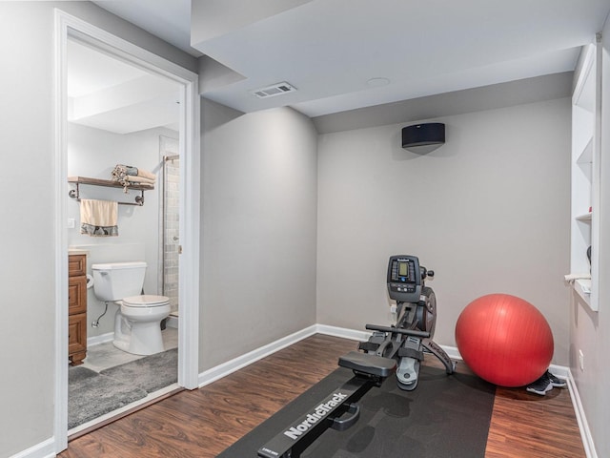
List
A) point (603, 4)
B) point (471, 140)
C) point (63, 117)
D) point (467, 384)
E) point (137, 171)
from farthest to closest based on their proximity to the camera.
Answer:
point (137, 171), point (471, 140), point (467, 384), point (63, 117), point (603, 4)

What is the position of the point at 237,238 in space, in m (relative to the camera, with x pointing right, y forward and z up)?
(-0.60, 3.22, -0.08)

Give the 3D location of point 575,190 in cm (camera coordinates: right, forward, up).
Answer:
(208, 279, 30)

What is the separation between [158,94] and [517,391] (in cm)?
374

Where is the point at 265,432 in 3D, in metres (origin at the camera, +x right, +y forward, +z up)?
(-0.24, 2.16, -1.21)

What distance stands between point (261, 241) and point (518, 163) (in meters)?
2.46

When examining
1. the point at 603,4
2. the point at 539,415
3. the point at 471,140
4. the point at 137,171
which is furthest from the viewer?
the point at 137,171

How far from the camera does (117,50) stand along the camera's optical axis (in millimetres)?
2268

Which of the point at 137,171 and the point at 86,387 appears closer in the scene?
the point at 86,387

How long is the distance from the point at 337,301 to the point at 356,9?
3180 millimetres

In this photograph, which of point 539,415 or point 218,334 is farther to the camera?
point 218,334

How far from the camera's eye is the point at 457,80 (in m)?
3.09

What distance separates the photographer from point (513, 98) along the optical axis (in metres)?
3.21

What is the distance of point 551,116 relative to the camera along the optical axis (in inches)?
123

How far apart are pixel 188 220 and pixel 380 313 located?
90.5 inches

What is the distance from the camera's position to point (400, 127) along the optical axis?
385 cm

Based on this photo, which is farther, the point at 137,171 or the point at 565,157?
the point at 137,171

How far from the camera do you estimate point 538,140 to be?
317cm

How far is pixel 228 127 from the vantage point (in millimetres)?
3080

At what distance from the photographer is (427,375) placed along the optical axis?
119 inches

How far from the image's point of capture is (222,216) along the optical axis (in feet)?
10.0

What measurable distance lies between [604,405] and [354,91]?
2318mm

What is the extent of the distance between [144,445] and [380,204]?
299 centimetres
